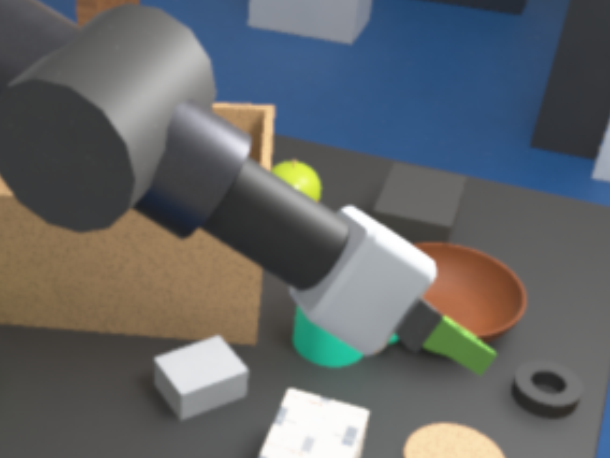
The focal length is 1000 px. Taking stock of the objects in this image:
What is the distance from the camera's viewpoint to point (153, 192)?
0.502m

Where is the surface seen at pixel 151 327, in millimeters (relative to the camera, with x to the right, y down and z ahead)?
(-160, 104, 1041)

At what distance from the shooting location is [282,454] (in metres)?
0.854

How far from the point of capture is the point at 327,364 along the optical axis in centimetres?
103.8

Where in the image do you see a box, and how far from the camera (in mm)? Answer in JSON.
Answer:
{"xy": [419, 205], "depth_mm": 1174}

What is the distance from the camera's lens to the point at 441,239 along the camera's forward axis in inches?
45.60

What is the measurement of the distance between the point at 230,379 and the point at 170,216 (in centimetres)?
47.8

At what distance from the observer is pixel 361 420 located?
0.897 metres

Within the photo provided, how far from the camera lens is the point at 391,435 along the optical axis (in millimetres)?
972

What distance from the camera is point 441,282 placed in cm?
115.2

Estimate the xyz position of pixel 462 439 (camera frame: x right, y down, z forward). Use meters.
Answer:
(0.143, 0.197, 0.972)

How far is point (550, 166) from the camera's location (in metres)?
2.755
